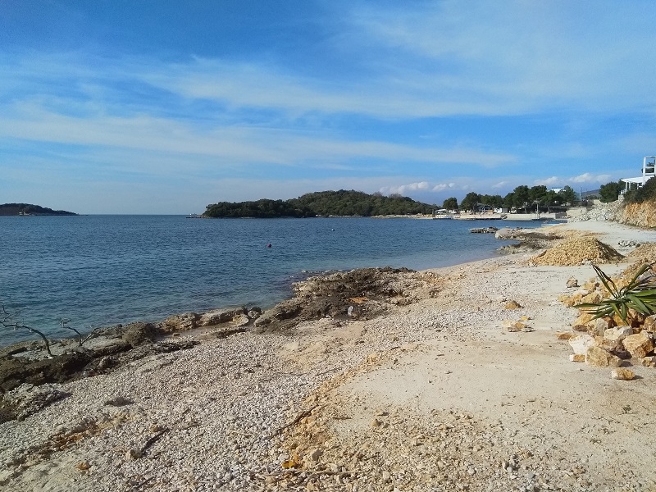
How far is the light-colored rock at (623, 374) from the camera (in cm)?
662.9
